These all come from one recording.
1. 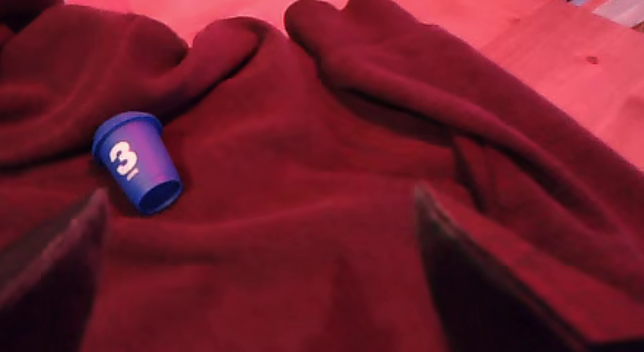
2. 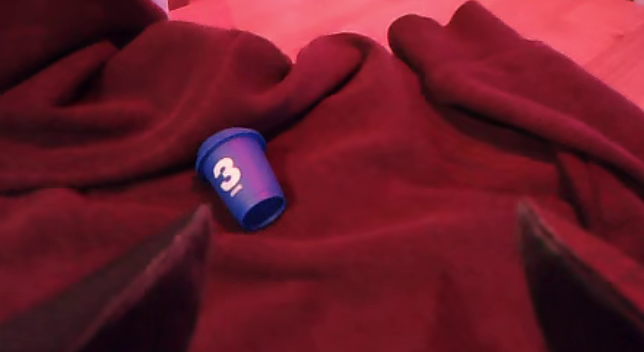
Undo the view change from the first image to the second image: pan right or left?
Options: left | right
right
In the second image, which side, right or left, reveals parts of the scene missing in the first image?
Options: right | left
left
